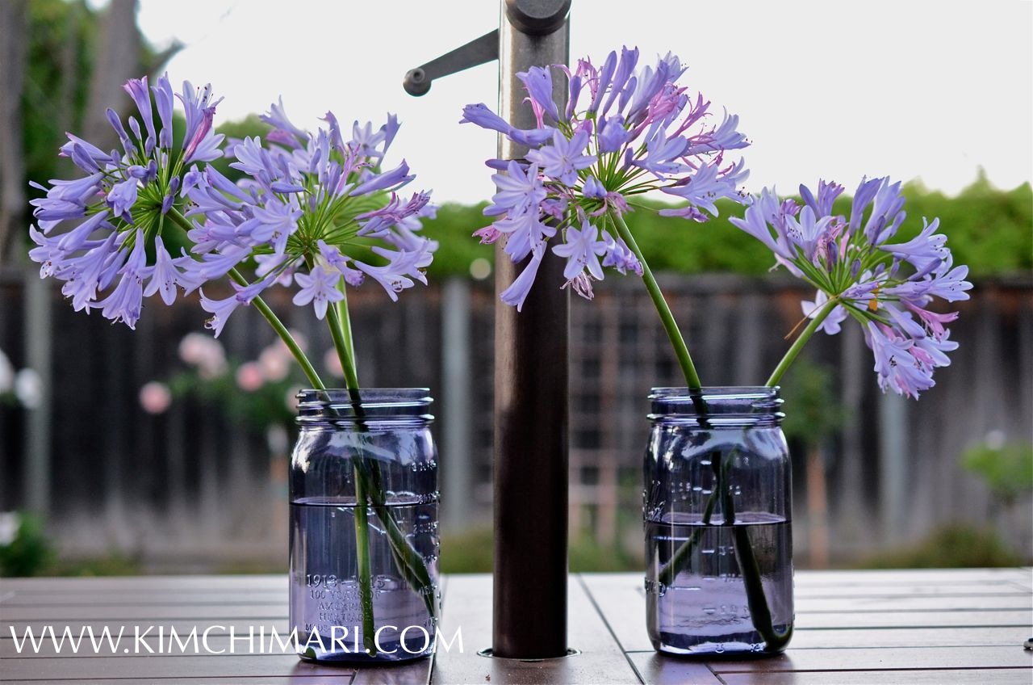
1. distance from camera to the green flower stem located at (361, 479) (mm)? Answer in a sentence.
In this image, the depth of the green flower stem located at (361, 479) is roughly 1097 mm.
2. distance from camera to the stem submerged in water located at (718, 464) (mm)? Answer in a sentence.
In this image, the depth of the stem submerged in water located at (718, 464) is roughly 1107 mm.
3. distance from camera to the lily of the nile bloom located at (605, 164) (mm)? Answer in a sentence.
In this image, the depth of the lily of the nile bloom located at (605, 164) is roughly 1055 mm.
4. distance from camera to the threaded jar neck located at (717, 405) (mm)? Answer in a sentence.
In this image, the depth of the threaded jar neck located at (717, 405) is roughly 1118 mm.
5. distance from camera to the glass mason jar located at (365, 527) (mm)? Answer in a sentence.
In this image, the depth of the glass mason jar located at (365, 527) is roughly 1093 mm.
6. distance from camera to point (318, 540) (mm)? Answer in a sentence.
In this image, the depth of point (318, 540) is roughly 1103 mm.
7. the depth at point (534, 56) (mm)? Answer in a sentence.
The range from the camera to point (534, 56) is 1147 mm.
